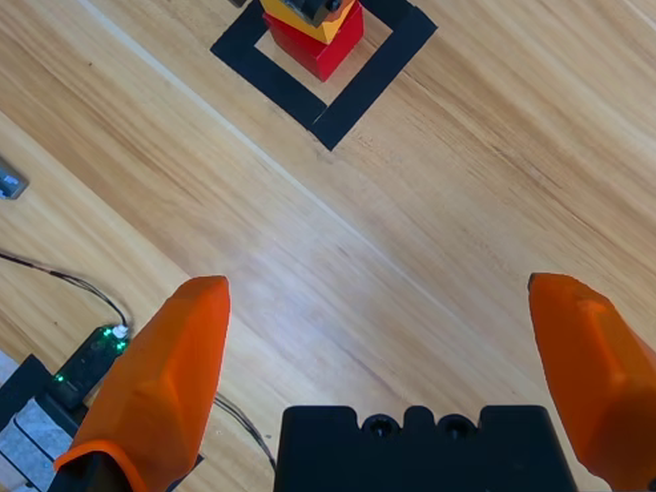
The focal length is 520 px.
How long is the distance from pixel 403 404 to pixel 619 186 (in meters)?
0.192

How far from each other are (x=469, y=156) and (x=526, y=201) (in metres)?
0.045

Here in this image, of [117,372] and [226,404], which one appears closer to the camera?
[117,372]

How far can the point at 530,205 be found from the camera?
0.319 m

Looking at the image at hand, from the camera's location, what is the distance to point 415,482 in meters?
0.070

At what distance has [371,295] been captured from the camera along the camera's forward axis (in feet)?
1.078

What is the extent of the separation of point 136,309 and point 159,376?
0.261 m

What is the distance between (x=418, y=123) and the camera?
12.86 inches

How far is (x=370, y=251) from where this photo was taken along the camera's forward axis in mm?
329

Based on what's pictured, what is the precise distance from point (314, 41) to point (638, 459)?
0.261 metres

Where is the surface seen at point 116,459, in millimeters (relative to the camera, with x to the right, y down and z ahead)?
(-35, 35, 86)

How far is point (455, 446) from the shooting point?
7.4 cm

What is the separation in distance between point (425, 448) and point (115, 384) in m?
0.059

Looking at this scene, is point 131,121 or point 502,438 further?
point 131,121

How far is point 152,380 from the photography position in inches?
3.89

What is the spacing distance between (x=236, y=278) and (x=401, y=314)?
0.353 feet

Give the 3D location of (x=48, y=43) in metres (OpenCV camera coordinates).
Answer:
(-0.181, -0.131, 0.351)

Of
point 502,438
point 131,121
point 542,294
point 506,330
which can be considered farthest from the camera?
point 131,121

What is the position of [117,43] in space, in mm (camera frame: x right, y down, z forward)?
(-135, -130, 346)

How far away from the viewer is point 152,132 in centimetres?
34.4

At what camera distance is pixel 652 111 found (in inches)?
12.26

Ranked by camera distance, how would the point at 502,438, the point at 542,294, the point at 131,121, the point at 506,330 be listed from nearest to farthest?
1. the point at 502,438
2. the point at 542,294
3. the point at 506,330
4. the point at 131,121

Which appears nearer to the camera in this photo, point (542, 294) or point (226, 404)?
point (542, 294)
